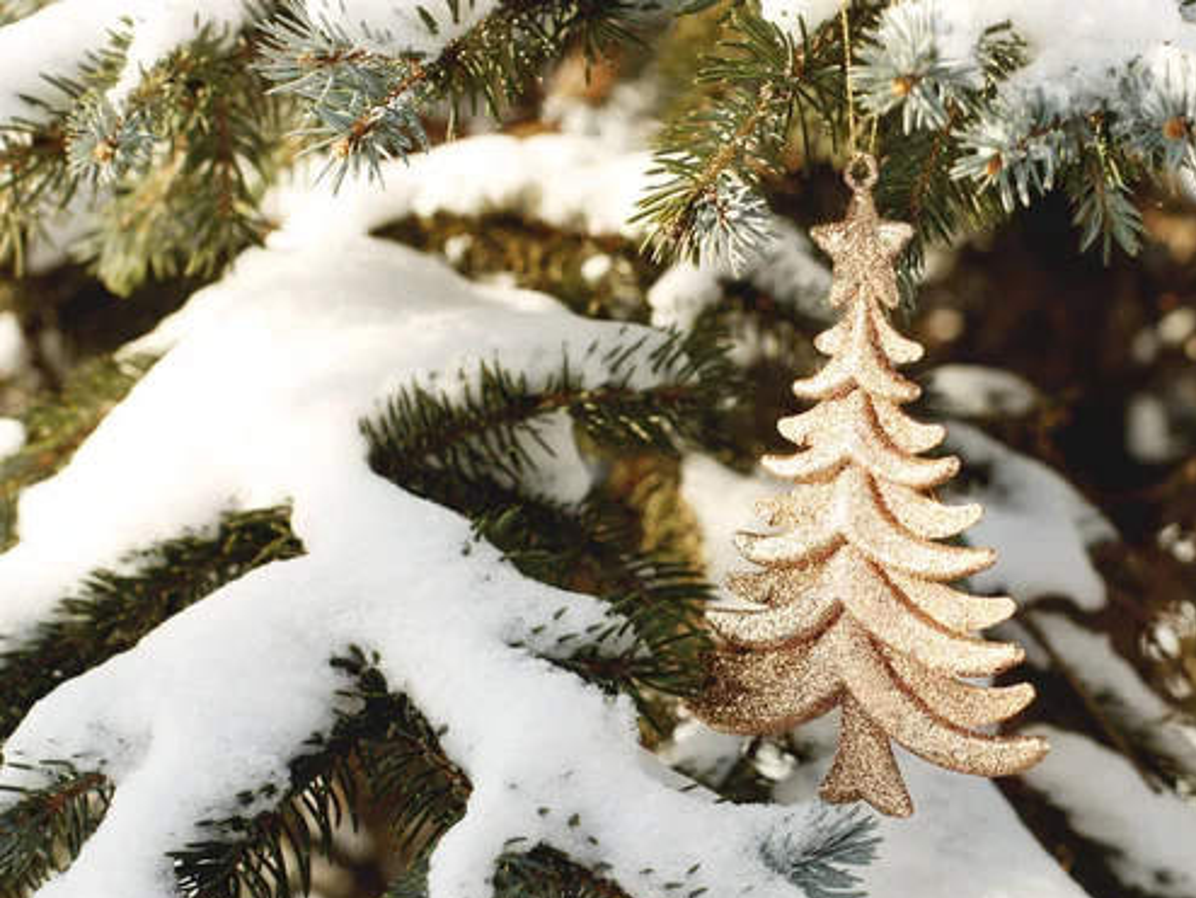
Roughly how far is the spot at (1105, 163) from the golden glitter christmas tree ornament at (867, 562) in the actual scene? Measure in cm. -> around 8.5 centimeters
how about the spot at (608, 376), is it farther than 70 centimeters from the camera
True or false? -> false
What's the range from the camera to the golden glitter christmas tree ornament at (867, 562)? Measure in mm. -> around 343 millimeters
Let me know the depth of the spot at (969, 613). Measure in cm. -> around 33.8 centimeters
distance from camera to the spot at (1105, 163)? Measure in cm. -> around 32.7 centimeters
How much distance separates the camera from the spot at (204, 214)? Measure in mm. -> around 426 millimeters
